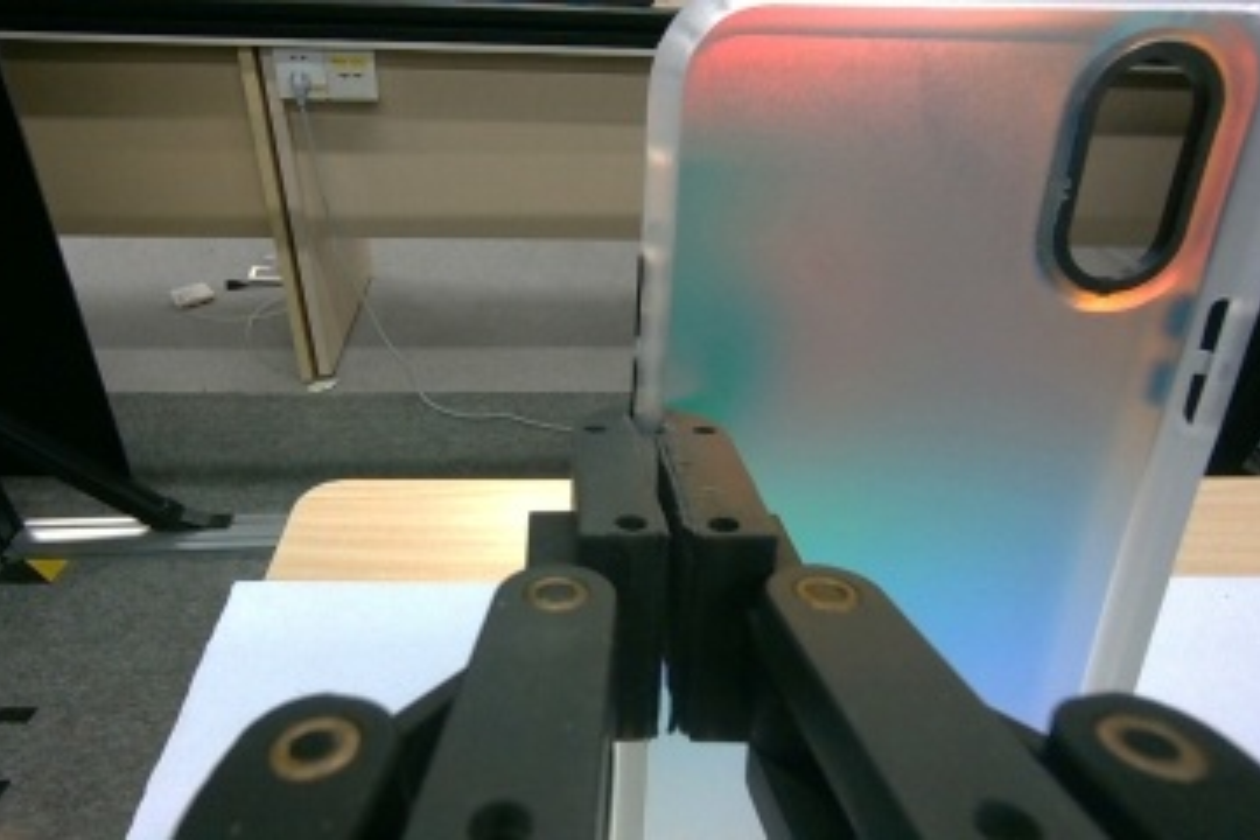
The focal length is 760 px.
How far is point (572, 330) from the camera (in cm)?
203.6
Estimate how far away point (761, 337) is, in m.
0.129
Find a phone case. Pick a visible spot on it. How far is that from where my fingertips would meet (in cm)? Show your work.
Where the fingertips would meet: at (644, 470), depth ≈ 11.4 cm
Phone case: at (964, 390), depth ≈ 13.6 cm
Forward = object depth - fingertip depth = 13.6 - 11.4 = 2.2 cm
Right of the fingertips ≈ 5.9 cm
Down from the fingertips ≈ -1.3 cm
Straight-line distance = √(forward² + right² + down²) = √(2.2² + 5.9² + (-1.3)²) = 6.4 cm
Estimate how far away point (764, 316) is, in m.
0.127
